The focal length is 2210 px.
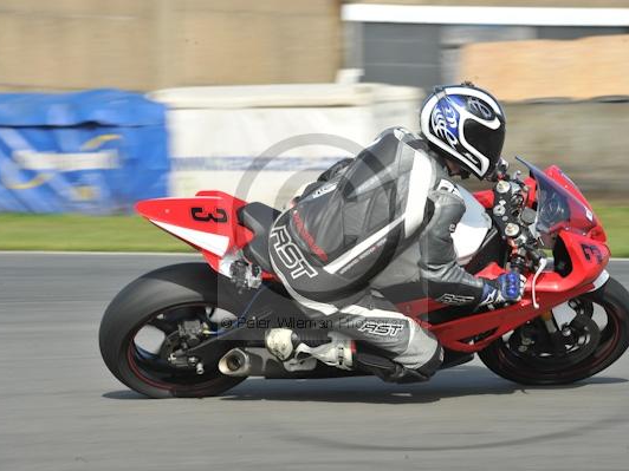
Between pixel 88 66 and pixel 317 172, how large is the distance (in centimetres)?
1112

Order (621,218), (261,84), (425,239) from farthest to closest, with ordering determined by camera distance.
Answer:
(261,84) → (621,218) → (425,239)

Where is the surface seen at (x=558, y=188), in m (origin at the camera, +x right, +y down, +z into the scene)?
(1.21, -0.23, 10.95)

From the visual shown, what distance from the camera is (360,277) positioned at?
10.4 m

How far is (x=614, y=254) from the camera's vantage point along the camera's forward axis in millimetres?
18756

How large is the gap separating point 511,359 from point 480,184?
40.6 ft

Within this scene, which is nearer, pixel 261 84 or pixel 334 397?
pixel 334 397

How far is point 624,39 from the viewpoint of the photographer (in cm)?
2627

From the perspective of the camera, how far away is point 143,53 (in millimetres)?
32260

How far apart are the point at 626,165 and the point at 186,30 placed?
10030 mm

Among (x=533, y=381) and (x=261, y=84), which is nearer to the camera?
(x=533, y=381)

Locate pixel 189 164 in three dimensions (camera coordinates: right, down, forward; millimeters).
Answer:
(-1274, -725, 22583)

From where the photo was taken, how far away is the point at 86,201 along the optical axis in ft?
74.6

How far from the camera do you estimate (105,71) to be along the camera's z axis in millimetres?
32230

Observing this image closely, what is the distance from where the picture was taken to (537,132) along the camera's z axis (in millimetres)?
23601

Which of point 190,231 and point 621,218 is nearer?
point 190,231

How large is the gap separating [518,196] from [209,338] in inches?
65.0

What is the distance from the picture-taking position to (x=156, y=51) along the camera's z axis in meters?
32.2

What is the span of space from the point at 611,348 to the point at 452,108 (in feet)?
6.19

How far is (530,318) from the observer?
35.2ft

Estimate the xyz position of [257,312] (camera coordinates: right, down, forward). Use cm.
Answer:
(-28, 37, 1063)

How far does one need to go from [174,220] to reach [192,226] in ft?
0.29

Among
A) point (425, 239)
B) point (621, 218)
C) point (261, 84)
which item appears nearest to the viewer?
point (425, 239)
